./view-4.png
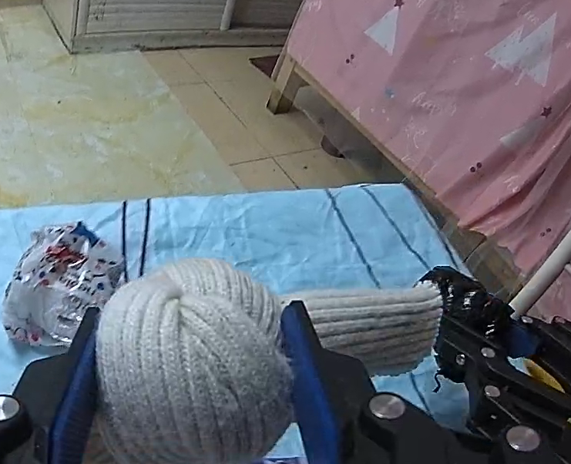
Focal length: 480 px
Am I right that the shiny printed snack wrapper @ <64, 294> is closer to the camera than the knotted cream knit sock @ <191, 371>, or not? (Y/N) N
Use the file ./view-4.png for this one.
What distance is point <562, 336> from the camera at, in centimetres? 22.5 centimeters
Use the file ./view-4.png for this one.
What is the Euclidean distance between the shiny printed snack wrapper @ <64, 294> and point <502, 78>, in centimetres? 135.3 centimeters
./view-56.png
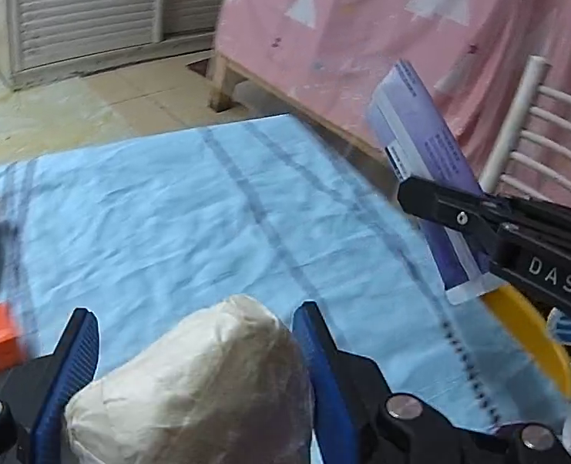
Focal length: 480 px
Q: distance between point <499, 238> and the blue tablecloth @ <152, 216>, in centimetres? 21.8 centimeters
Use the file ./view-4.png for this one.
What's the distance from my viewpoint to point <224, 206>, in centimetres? 32.5 centimeters
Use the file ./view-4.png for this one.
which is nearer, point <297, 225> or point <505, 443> point <505, 443>
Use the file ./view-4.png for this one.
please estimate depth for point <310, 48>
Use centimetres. 164.5 centimeters
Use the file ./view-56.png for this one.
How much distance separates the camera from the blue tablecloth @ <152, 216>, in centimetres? 30.4 centimeters
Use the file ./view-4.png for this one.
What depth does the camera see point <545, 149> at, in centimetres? 118.3 centimeters
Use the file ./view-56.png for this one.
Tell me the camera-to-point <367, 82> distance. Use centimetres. 141.9 centimeters
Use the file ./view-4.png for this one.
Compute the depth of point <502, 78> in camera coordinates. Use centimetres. 123.3 centimeters
